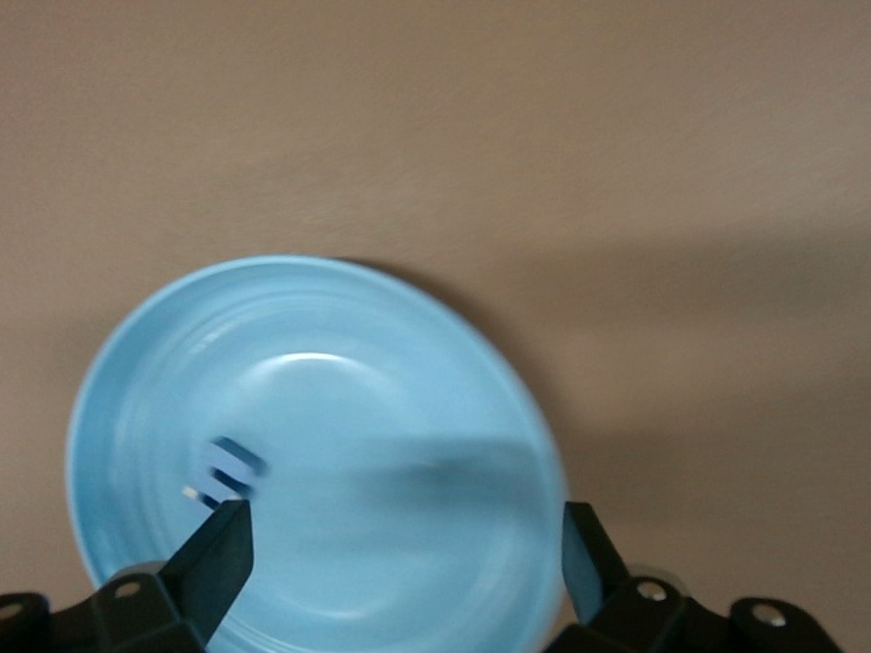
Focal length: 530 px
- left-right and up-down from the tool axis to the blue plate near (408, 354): 0.2 cm left, 5.0 cm up
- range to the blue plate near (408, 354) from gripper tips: 6.6 cm
